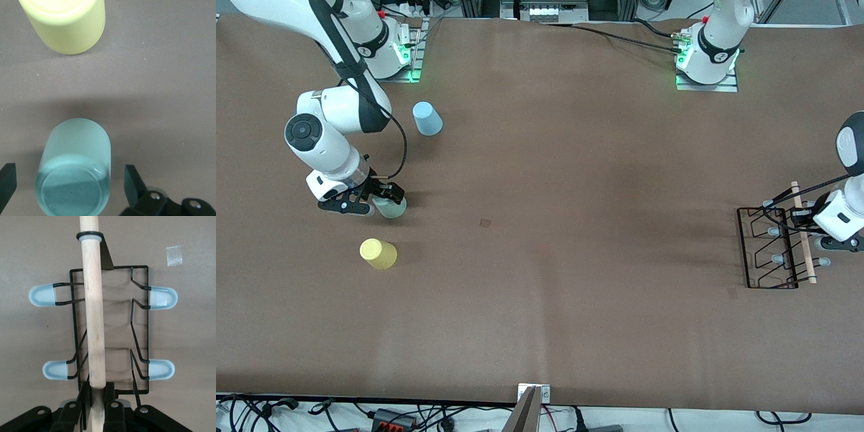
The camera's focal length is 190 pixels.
Prompt: Quick sanity check: is the yellow cup seen at (62, 18) closer than 60 millimeters to the end effector tips? Yes or no?
Response: no

